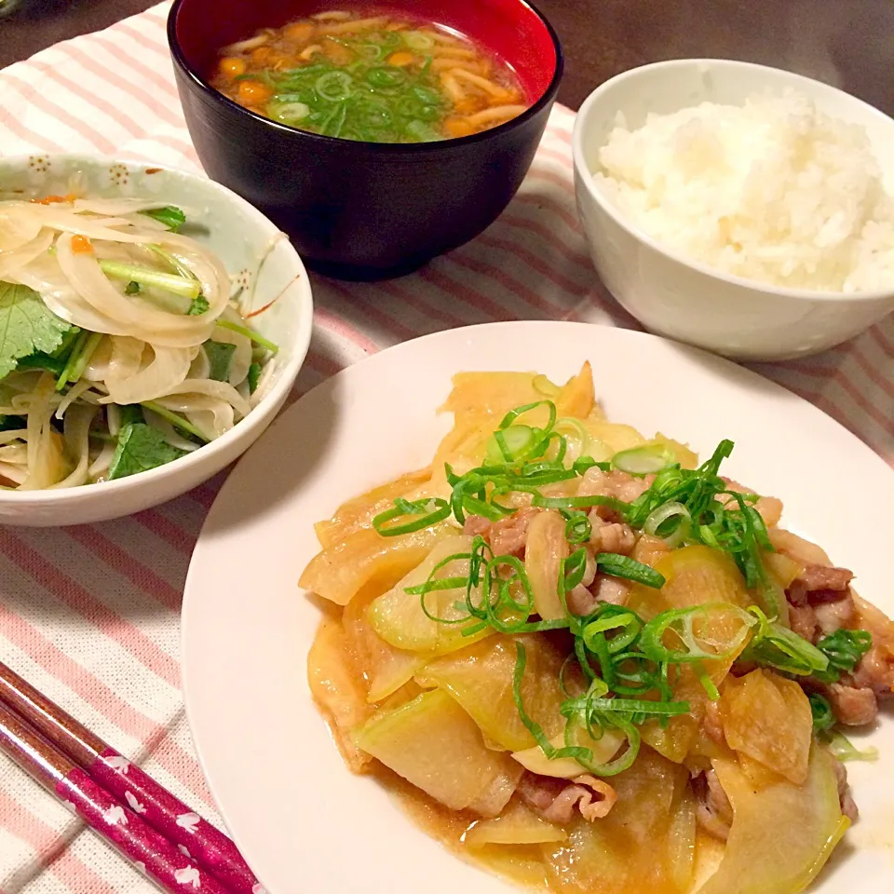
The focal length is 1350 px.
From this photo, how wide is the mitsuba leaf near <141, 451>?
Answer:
1.9 centimetres
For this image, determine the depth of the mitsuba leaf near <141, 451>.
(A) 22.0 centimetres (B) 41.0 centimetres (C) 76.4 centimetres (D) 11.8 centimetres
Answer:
B
